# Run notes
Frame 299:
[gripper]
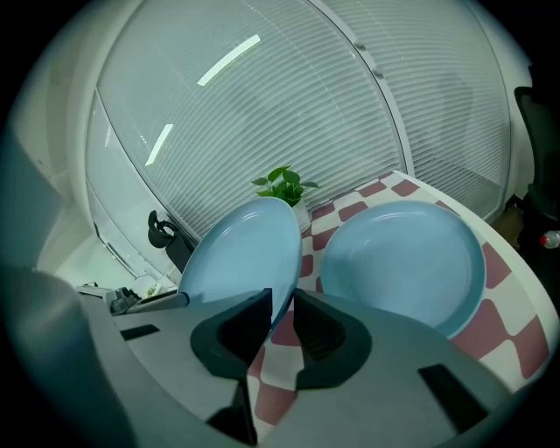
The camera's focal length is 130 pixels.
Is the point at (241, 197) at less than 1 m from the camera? Yes
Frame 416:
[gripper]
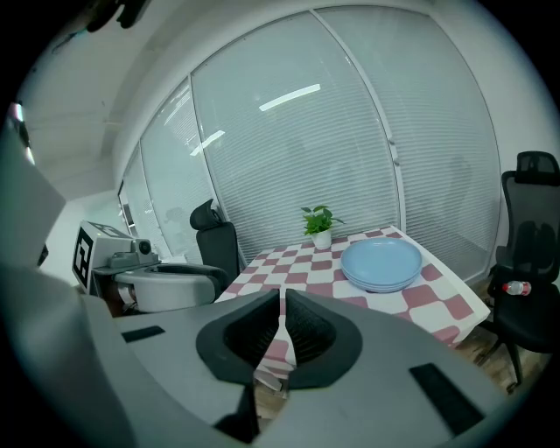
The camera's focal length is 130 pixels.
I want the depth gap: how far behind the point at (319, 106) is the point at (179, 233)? 0.607 m
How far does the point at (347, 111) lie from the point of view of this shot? 0.520 m
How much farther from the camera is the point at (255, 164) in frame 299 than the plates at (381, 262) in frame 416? 0.090 m
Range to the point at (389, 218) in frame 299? 0.222 m
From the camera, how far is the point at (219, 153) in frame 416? 0.793 m
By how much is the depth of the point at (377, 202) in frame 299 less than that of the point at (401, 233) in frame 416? 0.174 m
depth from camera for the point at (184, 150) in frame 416 0.852 m
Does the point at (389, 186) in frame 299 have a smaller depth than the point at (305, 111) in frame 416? Yes
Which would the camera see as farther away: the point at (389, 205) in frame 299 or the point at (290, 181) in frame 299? The point at (290, 181) in frame 299
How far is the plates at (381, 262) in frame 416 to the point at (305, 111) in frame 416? 0.787 m
